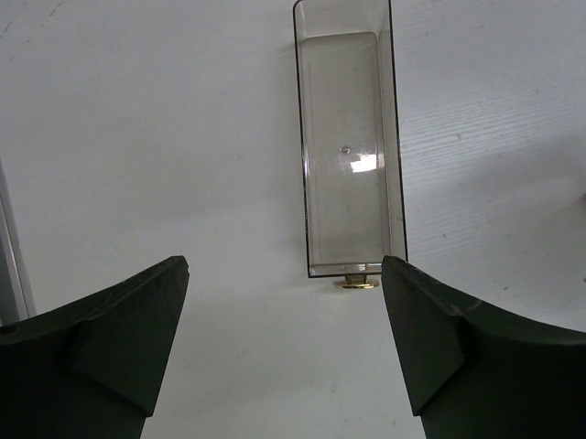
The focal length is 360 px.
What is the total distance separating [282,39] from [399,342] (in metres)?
0.32

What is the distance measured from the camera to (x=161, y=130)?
0.36 metres

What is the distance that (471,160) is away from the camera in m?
0.33

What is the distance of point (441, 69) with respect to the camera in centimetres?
33.4

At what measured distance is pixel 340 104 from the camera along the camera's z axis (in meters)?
0.34

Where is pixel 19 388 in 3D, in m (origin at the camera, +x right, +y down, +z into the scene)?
(-0.047, 0.028, 0.061)

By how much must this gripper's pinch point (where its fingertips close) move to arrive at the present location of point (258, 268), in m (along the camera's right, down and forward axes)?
(-0.030, 0.026, 0.199)

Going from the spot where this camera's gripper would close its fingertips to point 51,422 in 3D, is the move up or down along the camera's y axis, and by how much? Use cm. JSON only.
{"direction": "down", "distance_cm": 2.4}

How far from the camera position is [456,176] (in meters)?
0.33

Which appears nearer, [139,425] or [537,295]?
[139,425]

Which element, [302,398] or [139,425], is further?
[302,398]

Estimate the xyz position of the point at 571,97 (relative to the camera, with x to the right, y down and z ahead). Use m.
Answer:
(0.253, -0.117, 0.324)

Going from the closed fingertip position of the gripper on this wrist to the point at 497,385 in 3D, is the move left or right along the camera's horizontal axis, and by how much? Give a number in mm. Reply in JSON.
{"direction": "right", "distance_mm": 42}

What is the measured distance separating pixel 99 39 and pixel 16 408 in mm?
402

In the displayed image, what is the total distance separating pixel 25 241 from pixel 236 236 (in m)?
0.23

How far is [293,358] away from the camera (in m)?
0.35

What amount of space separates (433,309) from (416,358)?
2.3 cm

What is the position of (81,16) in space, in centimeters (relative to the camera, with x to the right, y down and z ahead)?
(-22.0, -21.4, 36.4)

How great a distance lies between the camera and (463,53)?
0.33 m

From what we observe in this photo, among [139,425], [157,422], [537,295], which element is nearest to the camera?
[139,425]

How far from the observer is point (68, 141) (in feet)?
1.20

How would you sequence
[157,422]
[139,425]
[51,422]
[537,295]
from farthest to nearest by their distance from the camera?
[157,422] → [537,295] → [139,425] → [51,422]

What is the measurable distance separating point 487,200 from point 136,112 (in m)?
0.35

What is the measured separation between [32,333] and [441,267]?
0.32 metres

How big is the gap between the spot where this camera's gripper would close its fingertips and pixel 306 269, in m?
0.20

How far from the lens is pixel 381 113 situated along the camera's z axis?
1.113ft

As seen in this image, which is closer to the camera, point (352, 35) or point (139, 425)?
point (139, 425)
